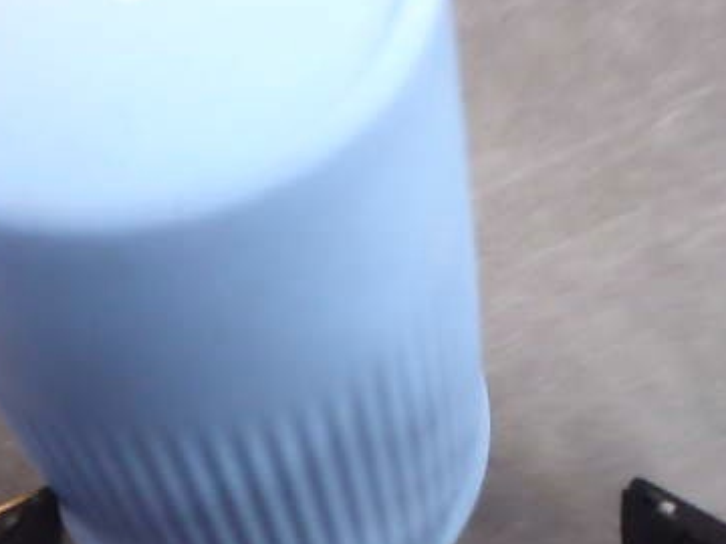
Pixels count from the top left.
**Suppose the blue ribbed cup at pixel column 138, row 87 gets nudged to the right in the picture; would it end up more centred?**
yes

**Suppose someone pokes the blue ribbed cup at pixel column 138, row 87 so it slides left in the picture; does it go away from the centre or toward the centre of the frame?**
away from the centre

